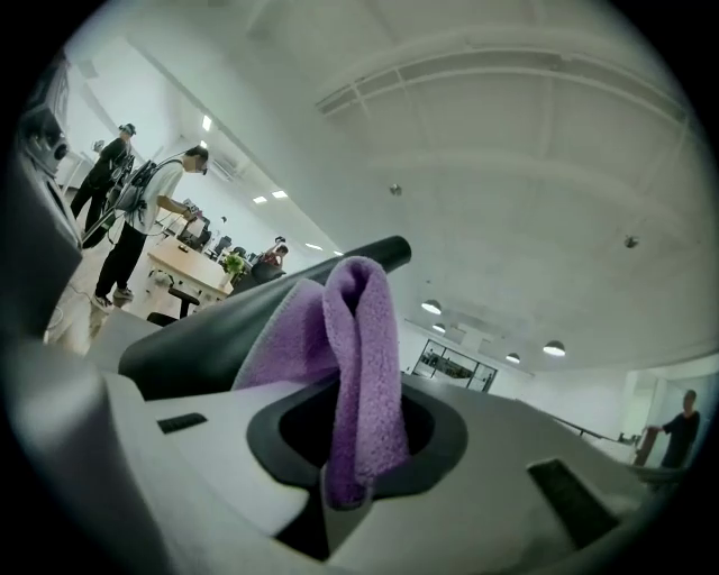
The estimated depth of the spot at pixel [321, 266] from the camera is 17 centimetres.
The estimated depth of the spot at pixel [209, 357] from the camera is 10 centimetres.
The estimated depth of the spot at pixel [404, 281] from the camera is 476 centimetres.
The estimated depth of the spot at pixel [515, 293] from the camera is 294 centimetres.
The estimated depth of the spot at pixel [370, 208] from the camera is 313 centimetres.
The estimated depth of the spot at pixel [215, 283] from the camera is 116 centimetres.
